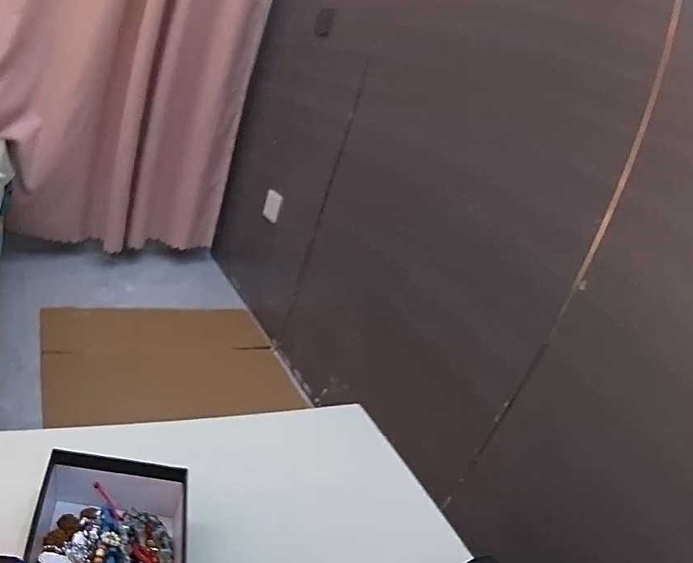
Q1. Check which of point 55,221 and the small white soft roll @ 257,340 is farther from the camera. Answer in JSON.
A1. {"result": null}

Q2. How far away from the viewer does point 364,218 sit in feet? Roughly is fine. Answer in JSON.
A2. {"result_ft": 4}

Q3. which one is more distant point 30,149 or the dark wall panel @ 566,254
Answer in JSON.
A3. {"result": "point 30,149"}

